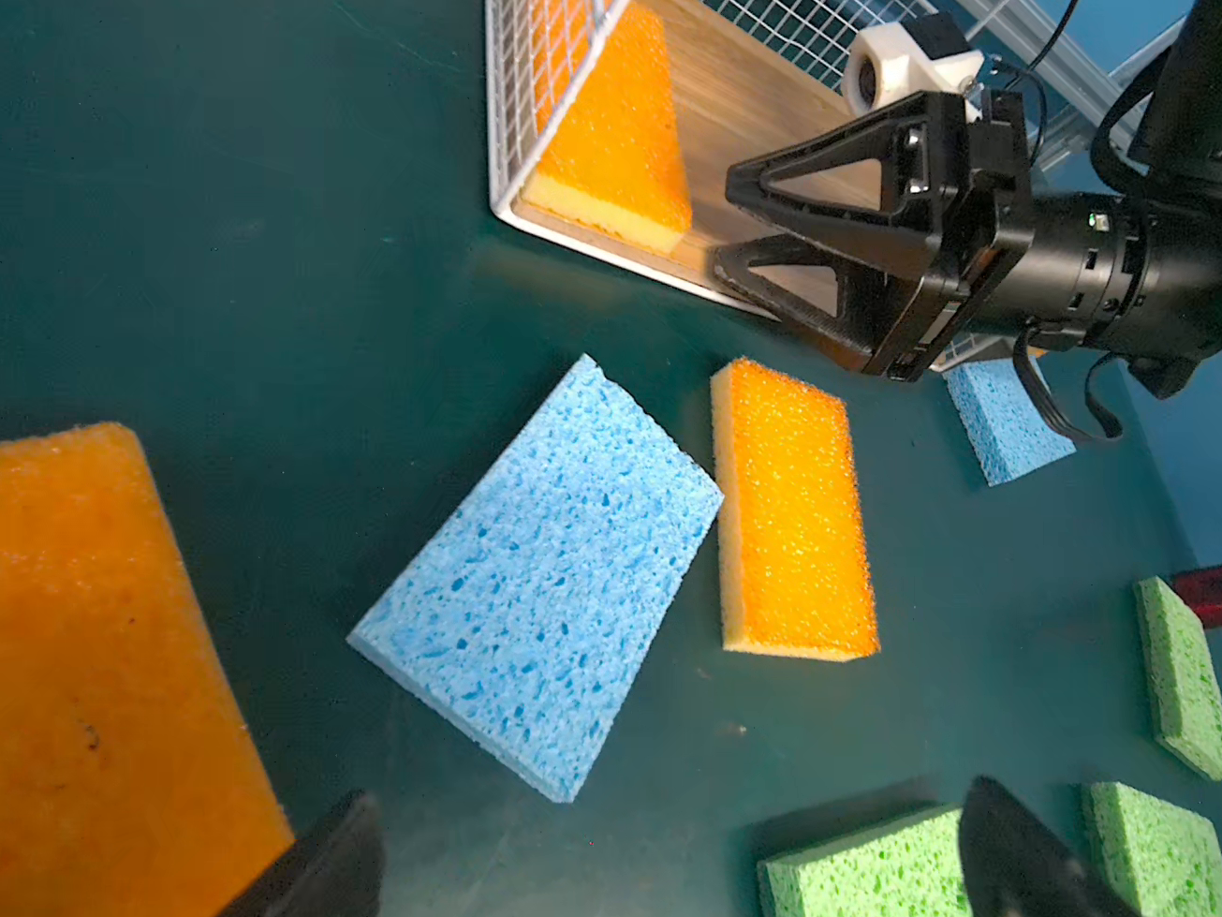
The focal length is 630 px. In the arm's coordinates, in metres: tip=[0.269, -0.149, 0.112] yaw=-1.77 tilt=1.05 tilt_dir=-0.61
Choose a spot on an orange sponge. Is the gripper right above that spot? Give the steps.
Orange sponge: at (31, 793)
Going straight down, the gripper lands at: (441, 807)
Error right in the image ~ -0.082 m
Error up in the image ~ 0.004 m
Image right, in the arm's axes = (cos(yaw), sin(yaw)) = (cos(-1.77), sin(-1.77)) = (-0.198, -0.980)
Image up, in the arm's axes = (-sin(yaw), cos(yaw)) = (0.980, -0.198)
Move = error right * image right + error up * image up = -0.082 * (-0.198, -0.980) + 0.004 * (0.980, -0.198) = (0.020, 0.080) m
New position = tip + move = (0.269, -0.149) + (0.020, 0.080) = (0.289, -0.069) m
Length of the move = sqrt(0.020**2 + 0.080**2) = 0.082 m
Lined up (within 0.02 m)? 0.082 >= 0.02, so no
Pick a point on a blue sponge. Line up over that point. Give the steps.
Blue sponge: at (511, 629)
Going straight down, the gripper lands at: (441, 807)
Error right in the image ~ 0.009 m
Error up in the image ~ 0.042 m
Image right, in the arm's axes = (cos(yaw), sin(yaw)) = (cos(-1.77), sin(-1.77)) = (-0.198, -0.980)
Image up, in the arm's axes = (-sin(yaw), cos(yaw)) = (0.980, -0.198)
Move = error right * image right + error up * image up = 0.009 * (-0.198, -0.980) + 0.042 * (0.980, -0.198) = (0.039, -0.017) m
New position = tip + move = (0.269, -0.149) + (0.039, -0.017) = (0.308, -0.166) m
Length of the move = sqrt(0.039**2 + (-0.017)**2) = 0.043 m
Already lined up (within 0.02 m)? 0.043 >= 0.02, so no
